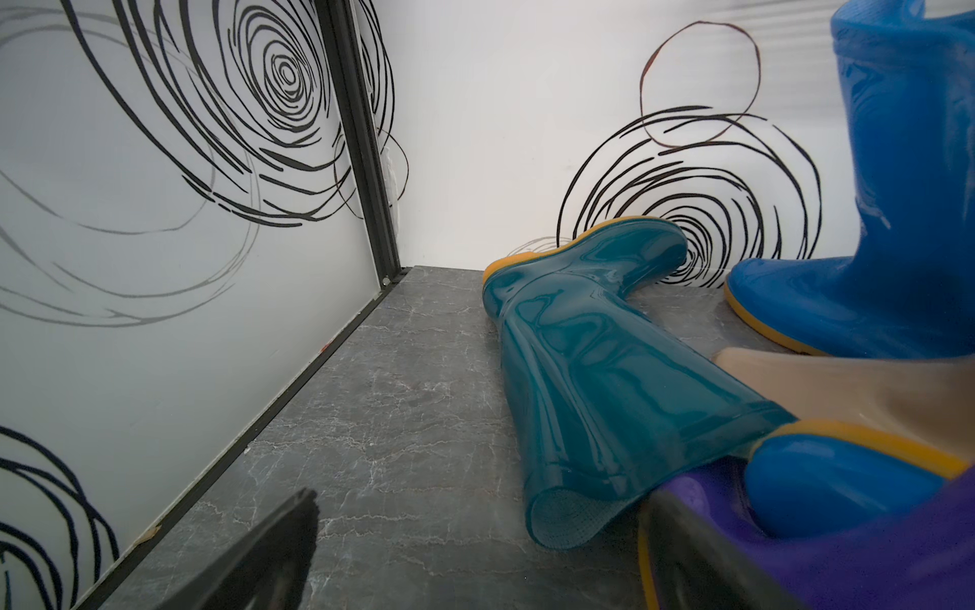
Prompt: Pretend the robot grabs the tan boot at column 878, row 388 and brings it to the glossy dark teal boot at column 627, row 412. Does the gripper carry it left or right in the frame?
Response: left

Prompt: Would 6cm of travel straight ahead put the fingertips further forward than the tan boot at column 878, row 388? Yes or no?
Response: No.

